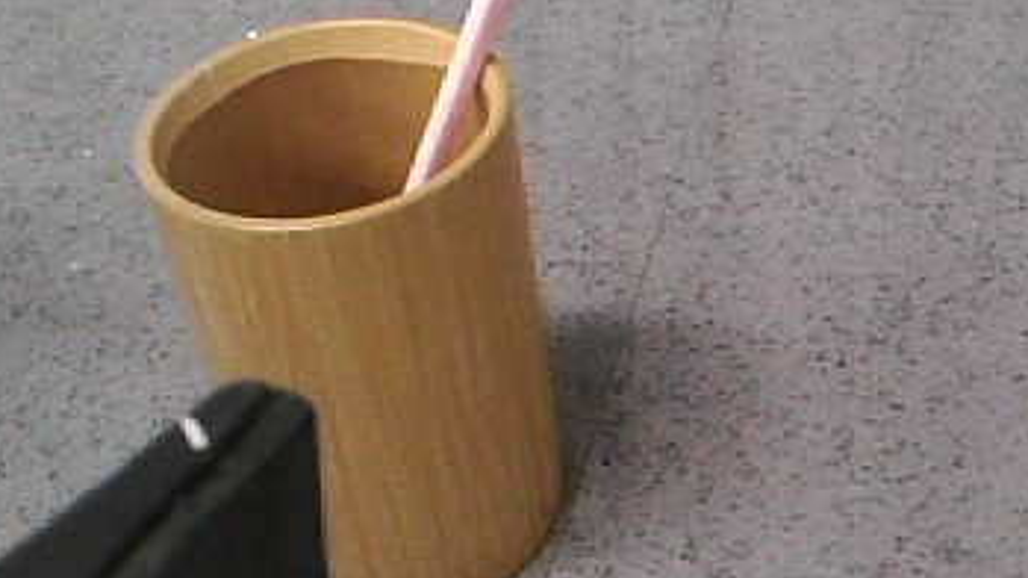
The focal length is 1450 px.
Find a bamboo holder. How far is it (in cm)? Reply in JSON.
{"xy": [375, 302], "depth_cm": 30.6}
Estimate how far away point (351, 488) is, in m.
0.34
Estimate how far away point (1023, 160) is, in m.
0.51
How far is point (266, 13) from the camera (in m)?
0.61
